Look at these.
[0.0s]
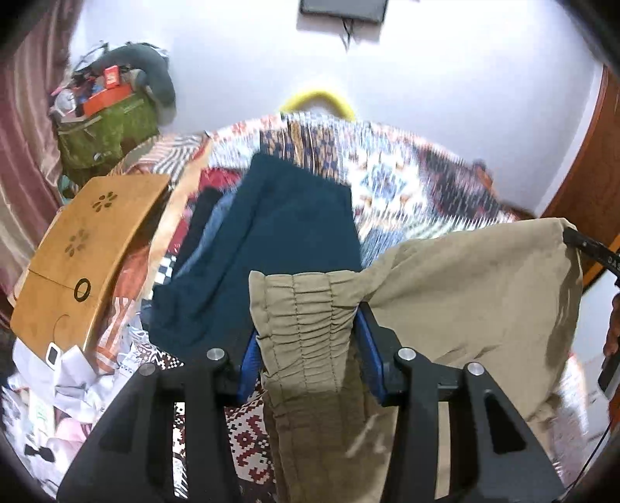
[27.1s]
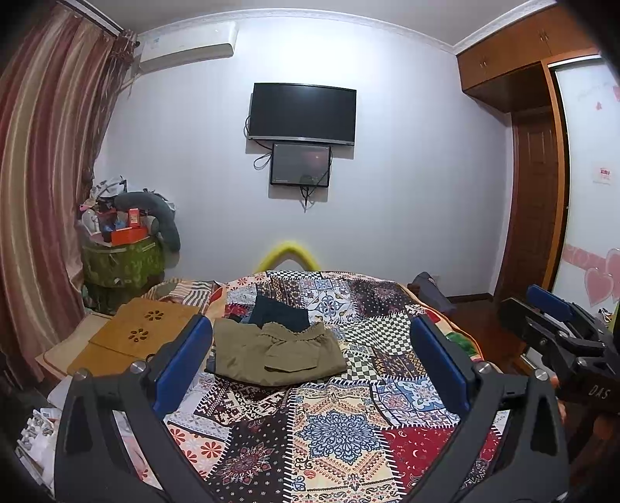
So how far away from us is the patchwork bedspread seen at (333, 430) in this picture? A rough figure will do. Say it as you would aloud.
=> twenty-nine centimetres
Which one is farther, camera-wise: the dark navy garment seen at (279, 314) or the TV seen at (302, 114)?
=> the TV
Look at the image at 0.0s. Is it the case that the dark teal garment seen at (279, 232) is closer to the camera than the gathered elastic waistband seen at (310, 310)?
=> no
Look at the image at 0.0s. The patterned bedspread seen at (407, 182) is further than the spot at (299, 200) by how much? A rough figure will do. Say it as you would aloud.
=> thirteen centimetres
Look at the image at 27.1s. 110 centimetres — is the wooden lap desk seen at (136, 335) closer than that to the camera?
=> yes
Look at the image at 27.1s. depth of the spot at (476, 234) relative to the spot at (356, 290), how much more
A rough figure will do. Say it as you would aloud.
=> ninety-two centimetres
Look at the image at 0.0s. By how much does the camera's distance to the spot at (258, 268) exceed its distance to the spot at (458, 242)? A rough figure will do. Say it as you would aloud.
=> thirteen centimetres
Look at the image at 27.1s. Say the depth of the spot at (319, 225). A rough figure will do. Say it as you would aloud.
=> one hundred sixty-nine centimetres
